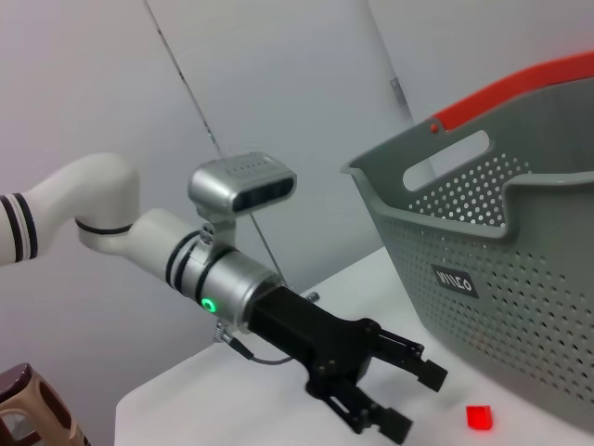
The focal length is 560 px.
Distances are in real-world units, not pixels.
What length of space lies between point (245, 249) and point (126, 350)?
24.1cm

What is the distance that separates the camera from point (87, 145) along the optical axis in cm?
79.7

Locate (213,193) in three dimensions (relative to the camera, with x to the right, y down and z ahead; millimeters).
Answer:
(-68, -26, 435)

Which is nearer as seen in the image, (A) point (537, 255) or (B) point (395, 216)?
(A) point (537, 255)

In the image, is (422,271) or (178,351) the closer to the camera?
(422,271)

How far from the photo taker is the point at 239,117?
32.80 inches

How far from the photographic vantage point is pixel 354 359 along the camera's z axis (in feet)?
1.35

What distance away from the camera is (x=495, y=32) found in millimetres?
656

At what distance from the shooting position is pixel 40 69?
76.1 cm

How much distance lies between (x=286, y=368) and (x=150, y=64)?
45.6 cm

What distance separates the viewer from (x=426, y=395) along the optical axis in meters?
0.49

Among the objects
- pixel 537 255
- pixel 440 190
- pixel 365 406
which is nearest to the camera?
pixel 537 255

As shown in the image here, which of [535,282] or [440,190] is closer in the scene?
[535,282]

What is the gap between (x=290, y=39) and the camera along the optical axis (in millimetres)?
822

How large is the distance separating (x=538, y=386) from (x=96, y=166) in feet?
1.31

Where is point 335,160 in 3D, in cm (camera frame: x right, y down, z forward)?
(5.2, -10.4, 87.9)

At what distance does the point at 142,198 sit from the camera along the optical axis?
83.0cm

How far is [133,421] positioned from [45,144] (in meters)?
0.39

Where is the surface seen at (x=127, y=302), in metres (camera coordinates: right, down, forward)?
(-0.266, 0.115, 0.862)

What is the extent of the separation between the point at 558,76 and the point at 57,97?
62.6cm

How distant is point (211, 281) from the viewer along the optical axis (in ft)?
1.54

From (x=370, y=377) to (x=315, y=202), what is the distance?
1.258 feet

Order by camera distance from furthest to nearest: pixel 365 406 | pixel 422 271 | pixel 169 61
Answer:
pixel 169 61 > pixel 422 271 > pixel 365 406
